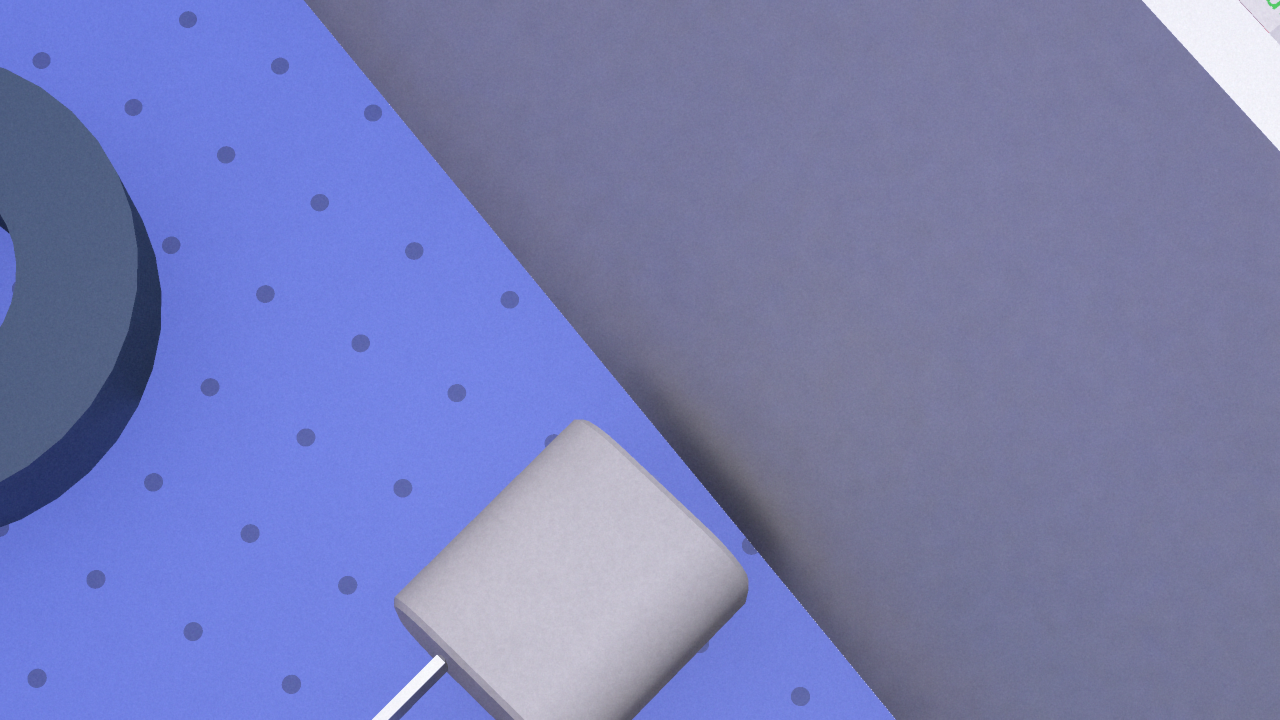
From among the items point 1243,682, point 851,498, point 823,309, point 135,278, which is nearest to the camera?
point 1243,682

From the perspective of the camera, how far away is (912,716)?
0.35 m

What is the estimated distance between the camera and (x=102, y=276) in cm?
35.7

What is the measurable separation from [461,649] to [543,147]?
6.6 cm

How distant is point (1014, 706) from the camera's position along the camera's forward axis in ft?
0.96

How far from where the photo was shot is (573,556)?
1.113 feet

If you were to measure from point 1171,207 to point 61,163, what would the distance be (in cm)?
22.4

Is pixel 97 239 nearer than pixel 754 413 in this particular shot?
No

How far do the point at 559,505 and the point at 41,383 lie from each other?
0.07 meters

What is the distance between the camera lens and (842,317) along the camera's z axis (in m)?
0.25

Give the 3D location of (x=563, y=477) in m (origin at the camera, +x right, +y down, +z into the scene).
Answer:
(-0.010, 0.015, 0.342)

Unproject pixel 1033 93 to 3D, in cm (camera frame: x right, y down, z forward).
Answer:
(2.5, -1.7, 17.4)

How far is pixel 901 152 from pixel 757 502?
0.14 m

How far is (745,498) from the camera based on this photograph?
0.35 m

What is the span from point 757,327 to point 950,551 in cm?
3.1

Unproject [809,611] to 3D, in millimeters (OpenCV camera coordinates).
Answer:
(23, 34, 362)

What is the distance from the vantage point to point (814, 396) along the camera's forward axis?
0.28 m

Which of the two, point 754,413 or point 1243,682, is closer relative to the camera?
point 1243,682

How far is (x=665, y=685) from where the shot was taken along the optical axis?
0.36 m

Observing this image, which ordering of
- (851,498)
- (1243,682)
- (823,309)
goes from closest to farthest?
(1243,682) < (823,309) < (851,498)

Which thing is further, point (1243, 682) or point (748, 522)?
point (748, 522)

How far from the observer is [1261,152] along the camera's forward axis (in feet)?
0.49
